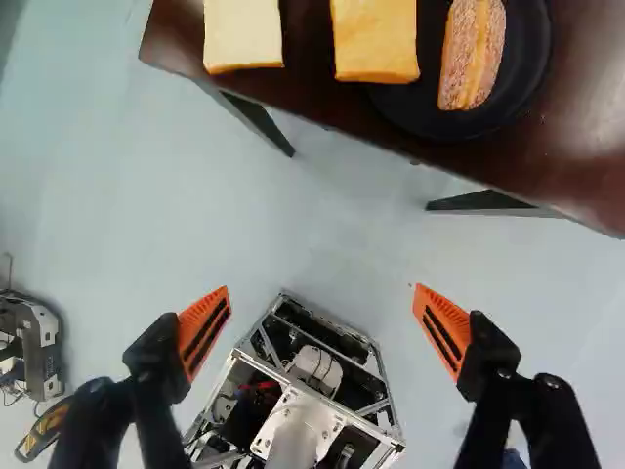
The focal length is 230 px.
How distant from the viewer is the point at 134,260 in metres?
1.216

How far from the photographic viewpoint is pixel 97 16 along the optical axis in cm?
104.5

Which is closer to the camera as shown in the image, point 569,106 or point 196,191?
point 569,106

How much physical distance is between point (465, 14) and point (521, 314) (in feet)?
4.099

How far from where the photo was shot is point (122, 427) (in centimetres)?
10.5

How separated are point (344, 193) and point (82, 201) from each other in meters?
1.366

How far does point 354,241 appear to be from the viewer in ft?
3.596

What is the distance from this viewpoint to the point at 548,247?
3.298 ft

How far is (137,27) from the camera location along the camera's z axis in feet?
3.401

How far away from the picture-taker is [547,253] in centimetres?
100.9

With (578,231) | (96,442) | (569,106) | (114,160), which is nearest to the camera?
(96,442)

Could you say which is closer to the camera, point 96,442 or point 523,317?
point 96,442

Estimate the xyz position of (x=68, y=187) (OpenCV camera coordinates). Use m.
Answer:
(-1.335, -0.289, 1.193)

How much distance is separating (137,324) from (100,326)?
244 millimetres

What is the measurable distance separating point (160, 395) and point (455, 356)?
0.474 ft

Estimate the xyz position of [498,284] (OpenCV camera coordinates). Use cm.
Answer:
(80.1, 19.4, 105.4)

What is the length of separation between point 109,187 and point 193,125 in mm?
559

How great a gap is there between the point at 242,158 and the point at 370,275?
2.652 ft

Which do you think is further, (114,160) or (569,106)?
(114,160)

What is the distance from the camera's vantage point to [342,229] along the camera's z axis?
3.582ft

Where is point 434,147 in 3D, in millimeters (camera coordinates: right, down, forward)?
(164, -139, 341)

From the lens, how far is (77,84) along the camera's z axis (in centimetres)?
110.4

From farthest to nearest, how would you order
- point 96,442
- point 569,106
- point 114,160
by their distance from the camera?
point 114,160 → point 569,106 → point 96,442
